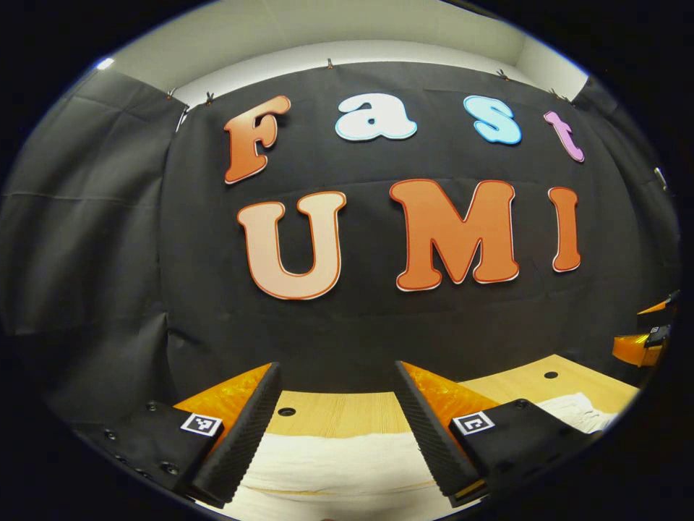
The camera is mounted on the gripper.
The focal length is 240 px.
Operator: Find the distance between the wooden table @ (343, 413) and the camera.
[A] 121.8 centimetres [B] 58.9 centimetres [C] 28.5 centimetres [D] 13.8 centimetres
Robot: B
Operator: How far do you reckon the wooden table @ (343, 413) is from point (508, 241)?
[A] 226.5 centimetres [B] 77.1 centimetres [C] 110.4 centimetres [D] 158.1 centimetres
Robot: B
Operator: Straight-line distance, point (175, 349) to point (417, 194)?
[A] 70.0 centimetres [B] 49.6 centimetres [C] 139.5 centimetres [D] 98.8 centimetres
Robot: D
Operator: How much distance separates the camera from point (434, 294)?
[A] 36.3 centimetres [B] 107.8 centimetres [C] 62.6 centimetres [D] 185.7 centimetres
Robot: C
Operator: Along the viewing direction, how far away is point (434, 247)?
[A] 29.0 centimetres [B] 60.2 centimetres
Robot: B
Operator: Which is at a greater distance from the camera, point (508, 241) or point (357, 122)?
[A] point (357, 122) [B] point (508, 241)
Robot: A
